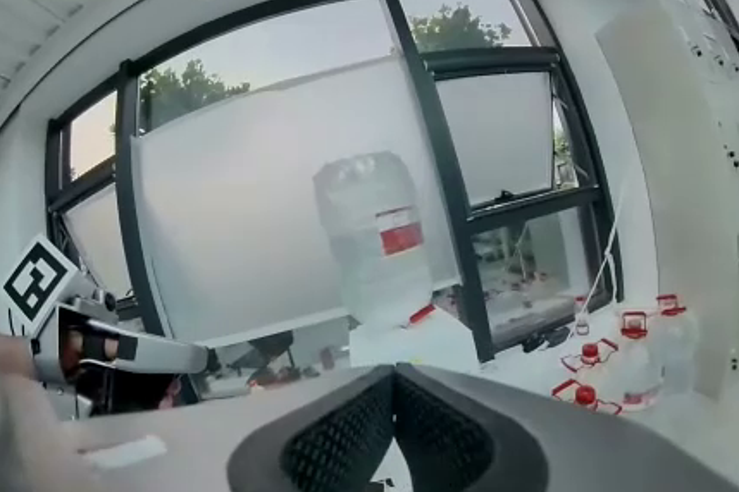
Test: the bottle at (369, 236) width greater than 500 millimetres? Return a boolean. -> false
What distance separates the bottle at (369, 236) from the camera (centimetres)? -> 58.5 centimetres from the camera.
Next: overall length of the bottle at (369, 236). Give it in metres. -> around 0.425 metres
